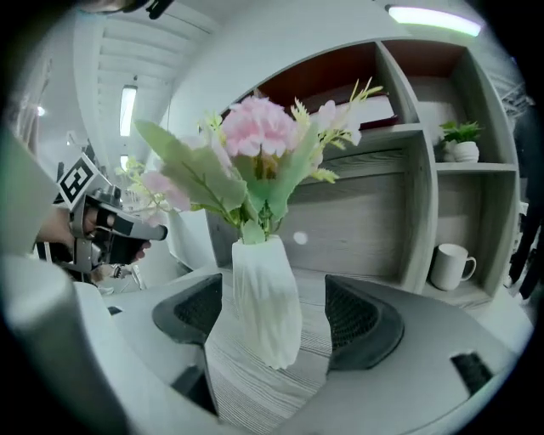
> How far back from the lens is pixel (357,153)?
Around 25.8 centimeters.
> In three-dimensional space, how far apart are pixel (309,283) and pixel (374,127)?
It's about 39.0 centimeters.
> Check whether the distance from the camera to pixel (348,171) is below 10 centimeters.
No.
